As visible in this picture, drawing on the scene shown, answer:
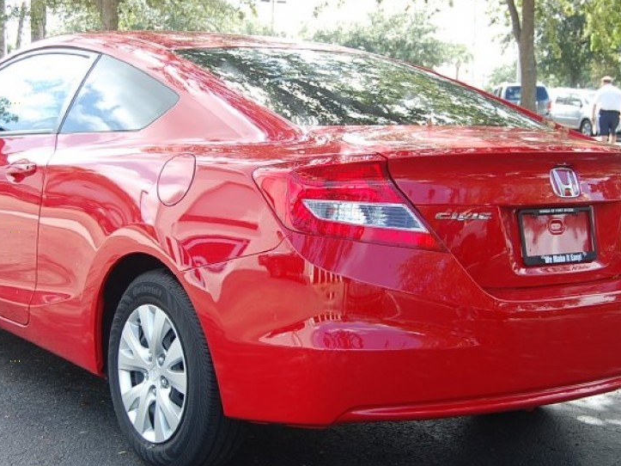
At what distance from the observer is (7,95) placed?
16.4ft

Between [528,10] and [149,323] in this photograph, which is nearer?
[149,323]

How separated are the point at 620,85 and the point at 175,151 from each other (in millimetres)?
62250

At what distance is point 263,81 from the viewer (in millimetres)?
3950

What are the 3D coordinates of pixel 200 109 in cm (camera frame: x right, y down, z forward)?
(-40, -44, 373)

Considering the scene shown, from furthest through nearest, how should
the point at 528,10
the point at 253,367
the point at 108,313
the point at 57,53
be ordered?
the point at 528,10, the point at 57,53, the point at 108,313, the point at 253,367

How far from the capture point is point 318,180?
123 inches

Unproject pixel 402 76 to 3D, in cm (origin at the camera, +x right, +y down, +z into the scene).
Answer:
(39, -67, 449)

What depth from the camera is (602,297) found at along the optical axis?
3.36 metres

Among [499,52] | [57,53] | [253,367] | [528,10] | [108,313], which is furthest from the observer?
[499,52]

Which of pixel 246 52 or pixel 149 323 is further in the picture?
pixel 246 52

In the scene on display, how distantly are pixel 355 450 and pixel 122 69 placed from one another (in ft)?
5.86

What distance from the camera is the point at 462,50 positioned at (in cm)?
7607

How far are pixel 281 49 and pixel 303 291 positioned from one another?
1.70 metres

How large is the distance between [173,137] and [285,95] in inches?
17.8

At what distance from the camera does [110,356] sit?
12.7 ft

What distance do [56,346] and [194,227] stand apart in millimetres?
1181

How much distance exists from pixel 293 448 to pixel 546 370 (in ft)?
3.94

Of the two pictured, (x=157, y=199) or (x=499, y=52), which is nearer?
(x=157, y=199)

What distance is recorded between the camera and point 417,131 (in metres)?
3.61

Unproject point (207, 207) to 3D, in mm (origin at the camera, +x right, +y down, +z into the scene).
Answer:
(-336, -83, 3370)

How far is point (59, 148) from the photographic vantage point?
425cm

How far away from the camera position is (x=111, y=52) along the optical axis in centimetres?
431
